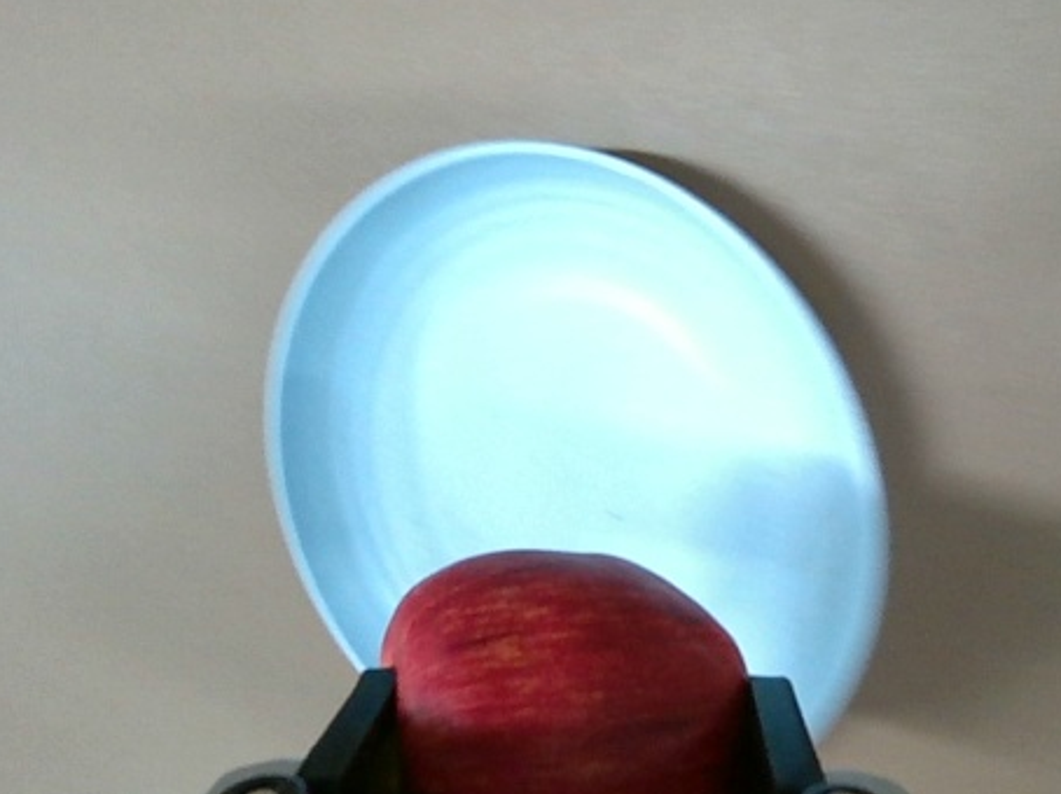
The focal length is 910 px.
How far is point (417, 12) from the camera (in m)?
0.271
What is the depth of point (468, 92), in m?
0.269
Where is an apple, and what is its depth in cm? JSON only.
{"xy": [571, 692], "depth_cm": 13.1}
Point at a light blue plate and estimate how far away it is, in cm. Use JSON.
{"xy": [536, 351], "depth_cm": 27.3}
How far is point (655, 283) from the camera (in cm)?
24.9
